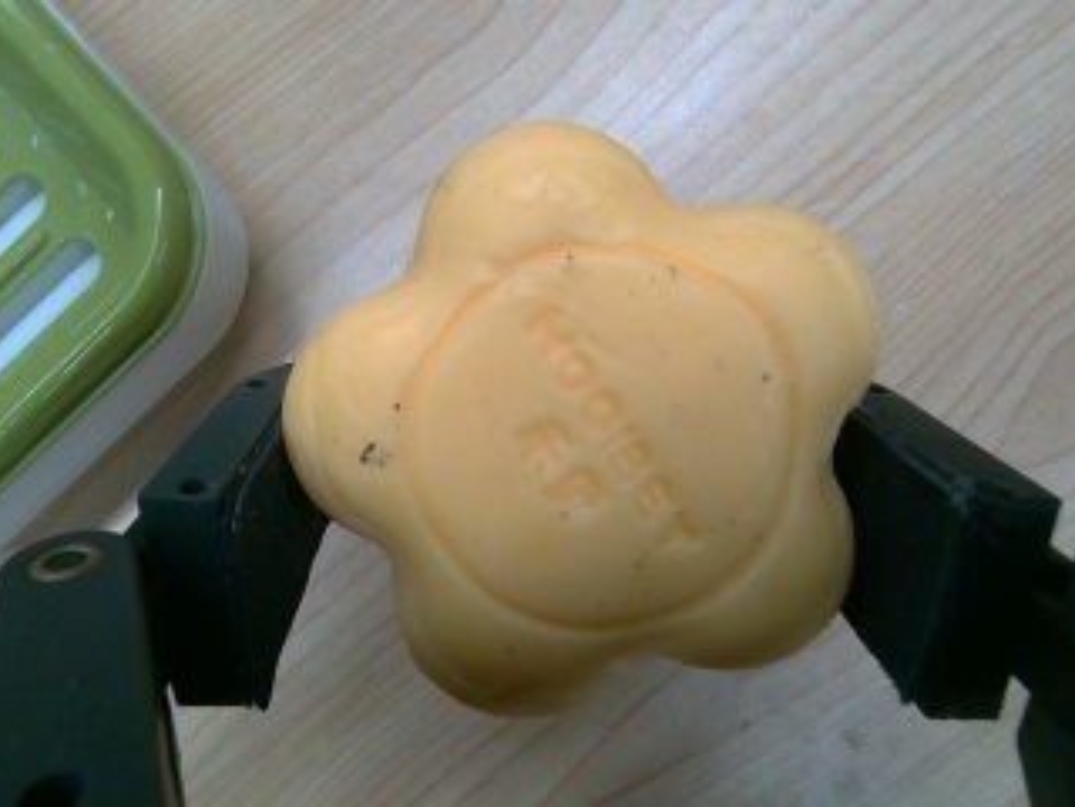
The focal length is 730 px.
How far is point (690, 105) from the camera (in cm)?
13.9
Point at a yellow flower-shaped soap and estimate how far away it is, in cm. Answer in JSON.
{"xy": [566, 411], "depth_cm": 5.9}
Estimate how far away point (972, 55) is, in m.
0.13
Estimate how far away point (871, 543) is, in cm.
7.4
